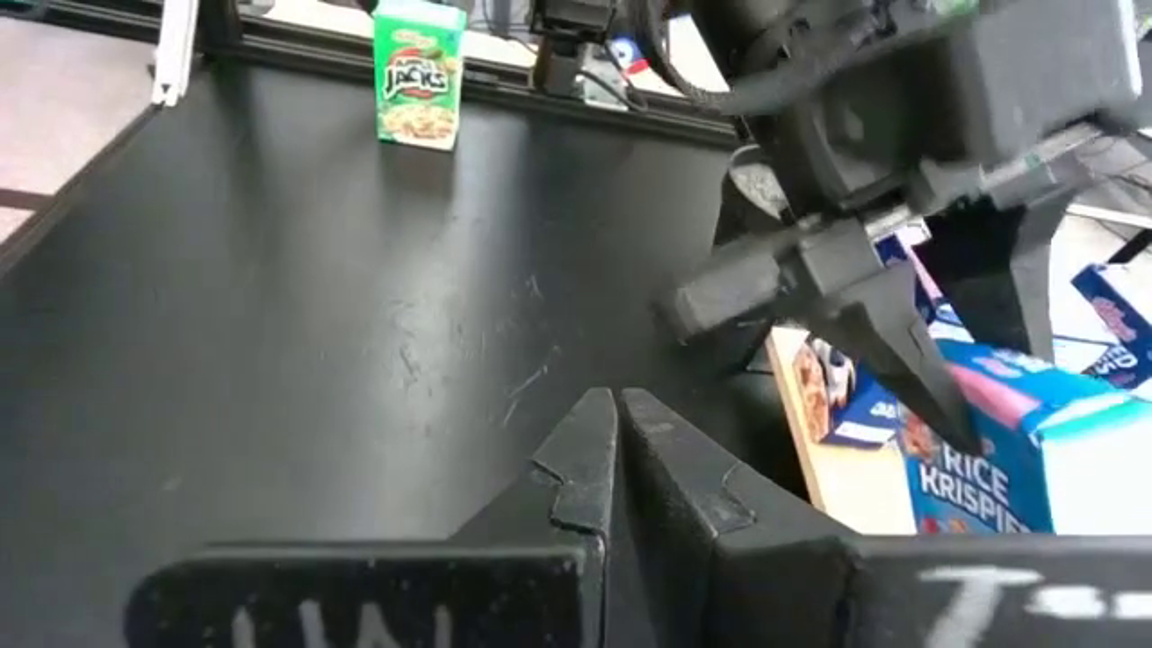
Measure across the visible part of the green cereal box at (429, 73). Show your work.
Real size ≈ 7.8 cm
Endpoints: (375, 70), (461, 76)
Apparent size = √((461 - 375)² + (76 - 70)²) = 86 px
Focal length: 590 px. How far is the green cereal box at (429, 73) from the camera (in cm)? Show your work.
Depth = focal length · real size / apparent size = 590 · 7.8 / 86 = 53.5 cm
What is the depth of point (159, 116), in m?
0.531
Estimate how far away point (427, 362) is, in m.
0.400
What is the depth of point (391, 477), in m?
0.339
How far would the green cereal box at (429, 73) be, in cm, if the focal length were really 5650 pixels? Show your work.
Depth = focal length · real size / apparent size = 5650 · 7.8 / 86 = 512.4 cm
